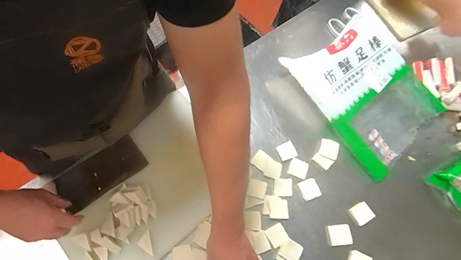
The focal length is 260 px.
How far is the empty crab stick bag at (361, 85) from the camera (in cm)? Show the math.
Opposite edges: (282, 57), (379, 180)
True size: about 38.9 cm
Apparent size = sqrt((379 - 282)^2 + (180 - 57)^2) = 157 px
Depth = focal length * true size / apparent size = 260 * 38.9 / 157 = 64.4 cm
